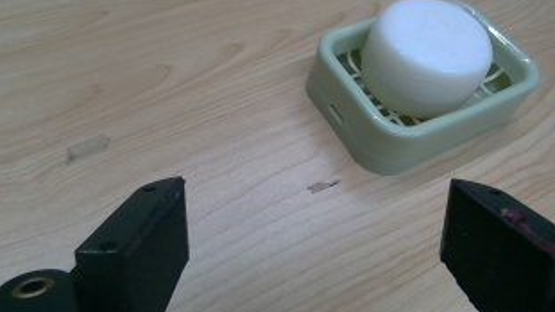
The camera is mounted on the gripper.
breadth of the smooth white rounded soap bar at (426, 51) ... 63 millimeters.
